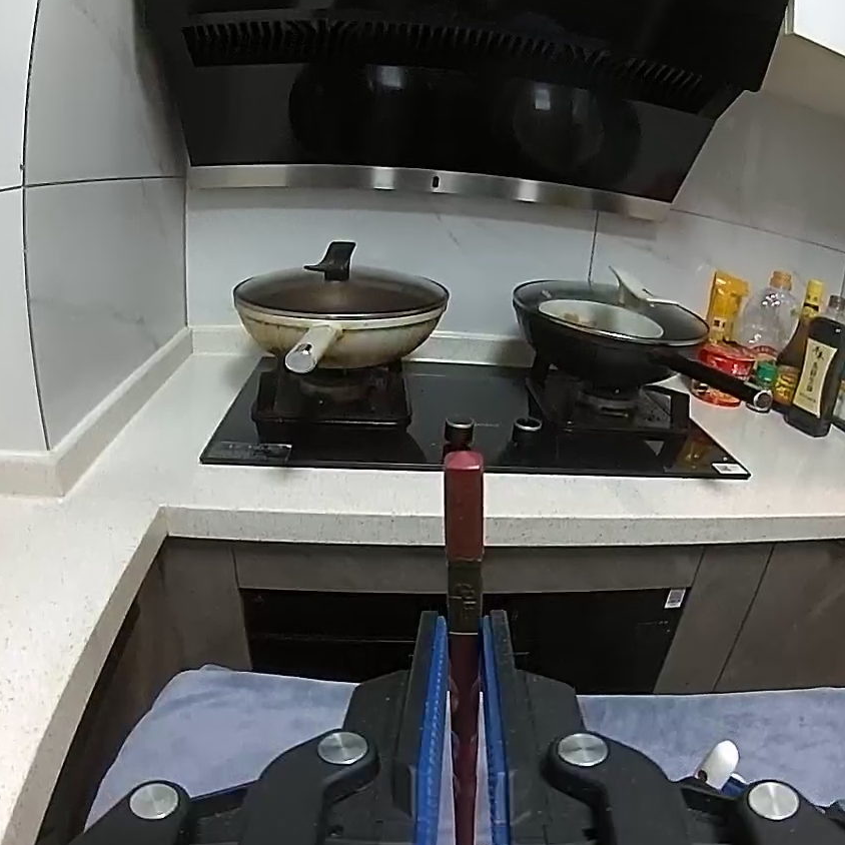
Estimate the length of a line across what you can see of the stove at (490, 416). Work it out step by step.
Actual span: about 72.4 cm
Edge pixels: (230, 409), (694, 423)
Span in pixels = sqrt((694 - 230)^2 + (423 - 409)^2) = 464 px
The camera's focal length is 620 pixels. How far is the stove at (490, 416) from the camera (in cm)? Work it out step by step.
Distance = focal length * actual span / span in pixels = 620 * 72.4 / 464 = 96.7 cm
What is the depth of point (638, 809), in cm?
6.6
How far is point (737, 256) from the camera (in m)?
1.189
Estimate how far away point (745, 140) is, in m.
1.077
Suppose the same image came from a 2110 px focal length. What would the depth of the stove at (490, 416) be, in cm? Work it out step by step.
Distance = focal length * actual span / span in pixels = 2110 * 72.4 / 464 = 329.2 cm
